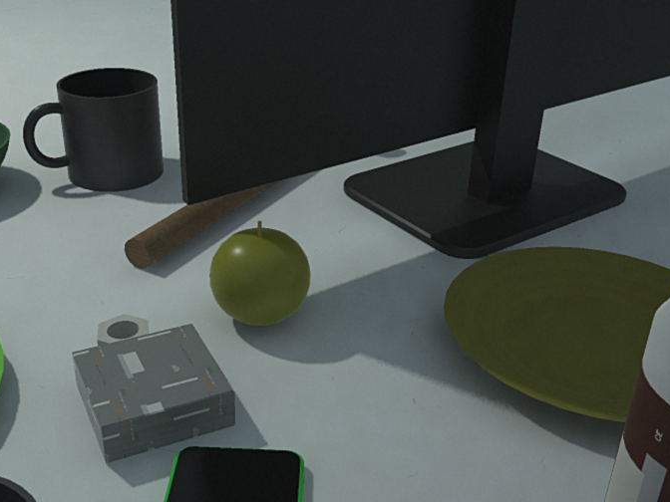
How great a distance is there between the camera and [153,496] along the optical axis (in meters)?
0.431

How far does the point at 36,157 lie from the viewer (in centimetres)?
73.2

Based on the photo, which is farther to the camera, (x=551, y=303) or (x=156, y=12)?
(x=156, y=12)

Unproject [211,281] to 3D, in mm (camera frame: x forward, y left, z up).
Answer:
(553, 83, -20)

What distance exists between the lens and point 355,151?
0.645 m

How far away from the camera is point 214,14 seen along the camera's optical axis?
0.522 m

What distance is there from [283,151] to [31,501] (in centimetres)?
34.0

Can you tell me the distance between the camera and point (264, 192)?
0.758 meters

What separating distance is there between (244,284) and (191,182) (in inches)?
3.34

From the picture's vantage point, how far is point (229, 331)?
1.851ft

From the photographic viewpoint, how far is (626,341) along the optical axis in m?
0.565

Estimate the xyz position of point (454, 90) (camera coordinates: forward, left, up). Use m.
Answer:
(0.683, -0.097, 0.132)

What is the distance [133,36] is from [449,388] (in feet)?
2.889

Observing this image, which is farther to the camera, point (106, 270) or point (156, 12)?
point (156, 12)

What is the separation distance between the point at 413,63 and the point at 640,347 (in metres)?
0.266

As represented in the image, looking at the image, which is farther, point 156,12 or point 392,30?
point 156,12

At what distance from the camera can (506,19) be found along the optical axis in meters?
0.657
